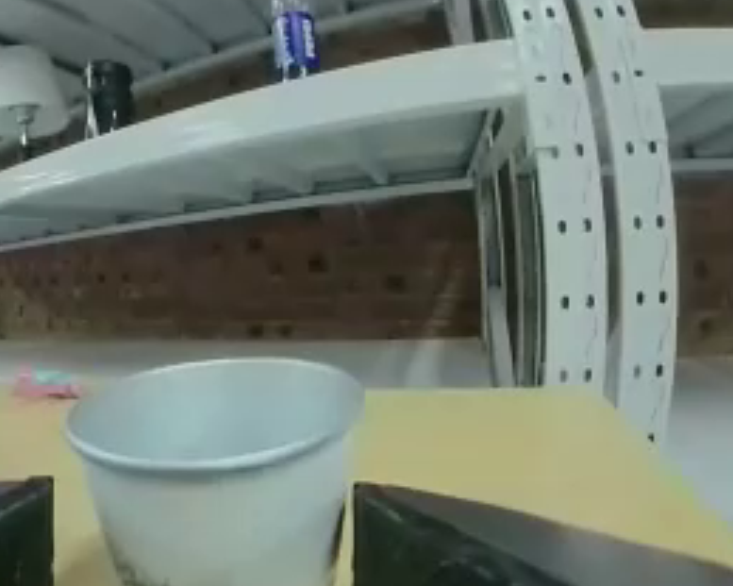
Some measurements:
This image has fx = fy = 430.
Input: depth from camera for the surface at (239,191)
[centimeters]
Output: 84.5
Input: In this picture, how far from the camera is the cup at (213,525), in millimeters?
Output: 73
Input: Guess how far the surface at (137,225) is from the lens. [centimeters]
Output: 107.7
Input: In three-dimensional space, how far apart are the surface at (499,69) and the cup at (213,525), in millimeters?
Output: 384
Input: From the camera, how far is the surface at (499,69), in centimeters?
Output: 34.9
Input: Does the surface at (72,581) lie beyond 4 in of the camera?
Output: yes
